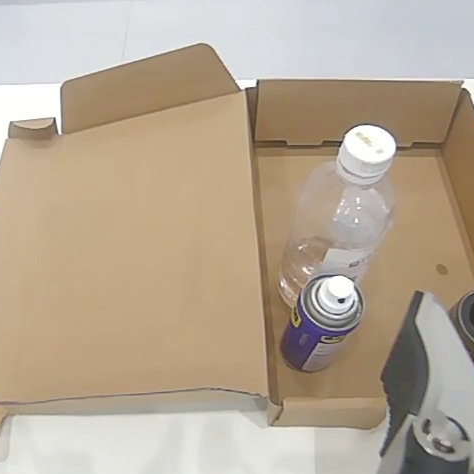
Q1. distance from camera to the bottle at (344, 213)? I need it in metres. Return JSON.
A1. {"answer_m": 0.303}

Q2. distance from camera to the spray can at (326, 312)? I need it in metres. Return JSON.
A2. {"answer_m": 0.312}

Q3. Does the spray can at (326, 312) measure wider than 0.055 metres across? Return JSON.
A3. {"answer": false}

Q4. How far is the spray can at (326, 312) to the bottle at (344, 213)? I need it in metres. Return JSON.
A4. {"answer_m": 0.065}

